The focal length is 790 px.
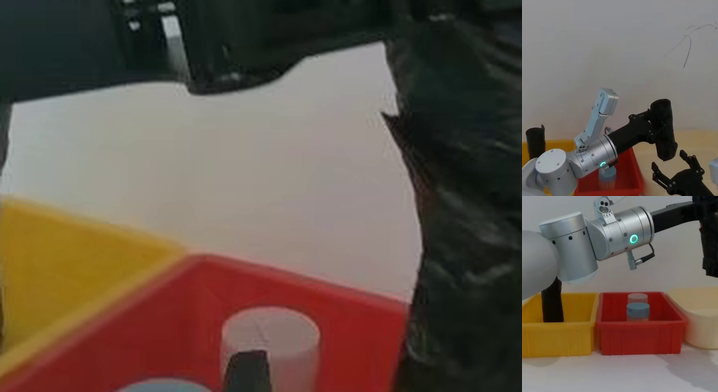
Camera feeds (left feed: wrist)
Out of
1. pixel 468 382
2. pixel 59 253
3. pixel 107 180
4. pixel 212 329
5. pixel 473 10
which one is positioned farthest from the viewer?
pixel 107 180

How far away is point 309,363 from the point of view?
15.67 inches

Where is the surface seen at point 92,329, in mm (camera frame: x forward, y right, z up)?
(430, -85, -69)

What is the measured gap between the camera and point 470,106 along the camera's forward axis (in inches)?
6.28

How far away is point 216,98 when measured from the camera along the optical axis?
0.575m

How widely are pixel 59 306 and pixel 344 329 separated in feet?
0.689

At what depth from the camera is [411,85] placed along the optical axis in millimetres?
166

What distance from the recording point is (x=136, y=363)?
470 millimetres

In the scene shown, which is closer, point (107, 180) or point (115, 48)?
point (115, 48)

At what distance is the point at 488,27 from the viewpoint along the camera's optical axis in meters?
0.152

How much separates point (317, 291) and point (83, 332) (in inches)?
5.40

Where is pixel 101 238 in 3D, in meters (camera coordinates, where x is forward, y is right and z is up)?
(0.548, -0.103, -0.028)

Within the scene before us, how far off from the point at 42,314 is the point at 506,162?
0.465 m

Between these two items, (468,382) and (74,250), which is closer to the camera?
(468,382)

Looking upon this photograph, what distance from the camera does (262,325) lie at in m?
0.413

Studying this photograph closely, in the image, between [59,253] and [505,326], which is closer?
[505,326]

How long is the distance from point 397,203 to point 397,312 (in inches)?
3.90

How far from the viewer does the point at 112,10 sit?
0.161m

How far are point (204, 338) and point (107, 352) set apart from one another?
3.76 inches

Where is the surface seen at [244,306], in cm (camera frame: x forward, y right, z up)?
(50.8, -0.8, -7.0)

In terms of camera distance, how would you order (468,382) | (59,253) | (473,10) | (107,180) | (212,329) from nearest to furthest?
(473,10), (468,382), (212,329), (59,253), (107,180)

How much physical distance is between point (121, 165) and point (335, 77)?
0.620 feet

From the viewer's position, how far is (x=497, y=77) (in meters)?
0.155
